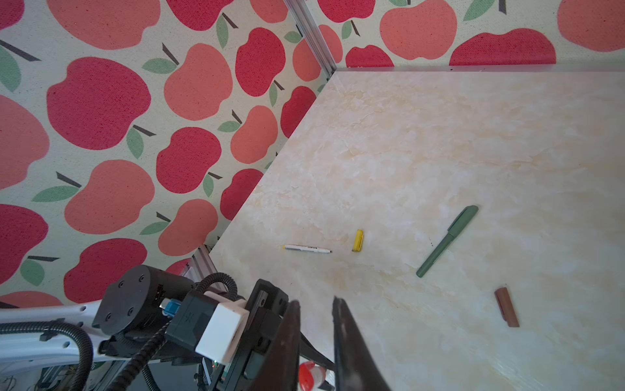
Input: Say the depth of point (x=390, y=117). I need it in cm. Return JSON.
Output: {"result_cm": 53.8}
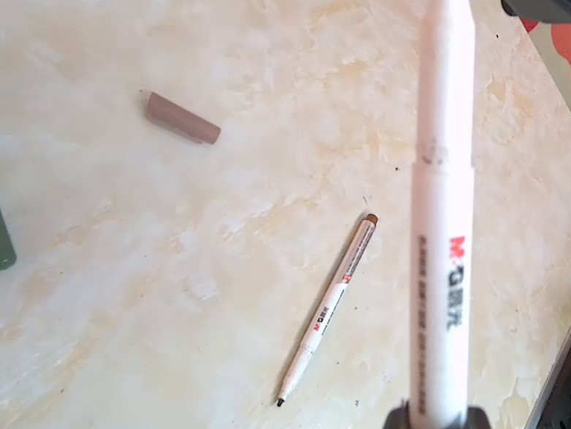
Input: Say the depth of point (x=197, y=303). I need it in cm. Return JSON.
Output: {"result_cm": 30.2}
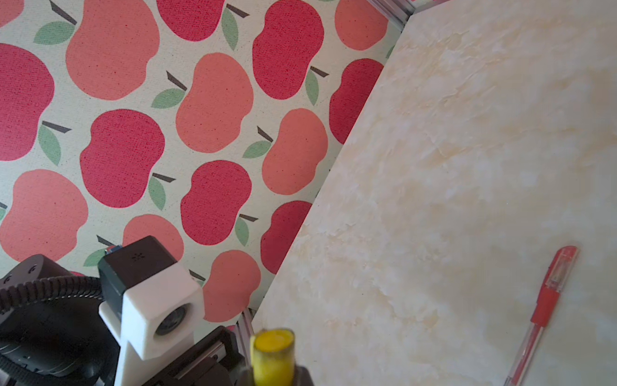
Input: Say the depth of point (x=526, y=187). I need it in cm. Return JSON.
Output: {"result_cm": 34.6}
